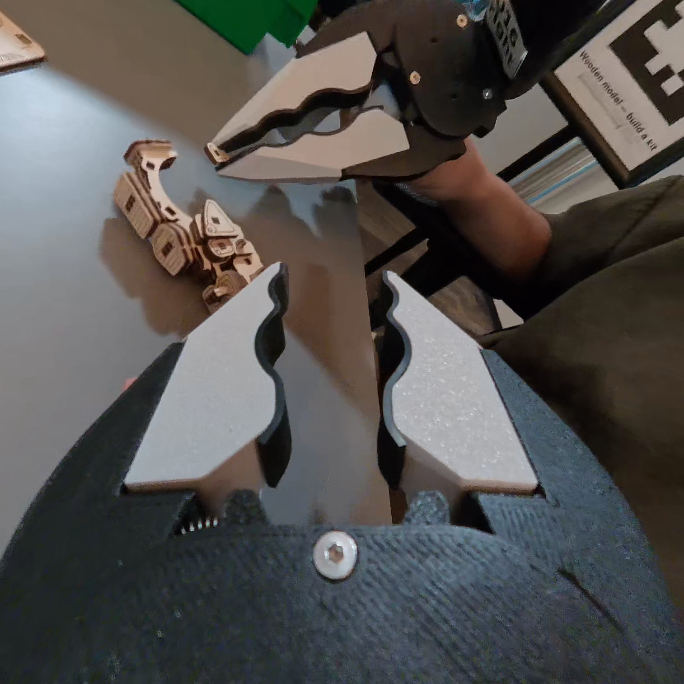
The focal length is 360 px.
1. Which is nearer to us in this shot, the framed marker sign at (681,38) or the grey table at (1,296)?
The grey table is closer to the camera.
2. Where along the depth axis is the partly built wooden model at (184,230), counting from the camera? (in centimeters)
I'd estimate 14.0 cm.
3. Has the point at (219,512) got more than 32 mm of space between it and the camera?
yes
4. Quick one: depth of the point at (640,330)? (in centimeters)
23.3 cm or so.
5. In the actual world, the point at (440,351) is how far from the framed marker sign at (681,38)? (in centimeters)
I'd say 71.8 cm.
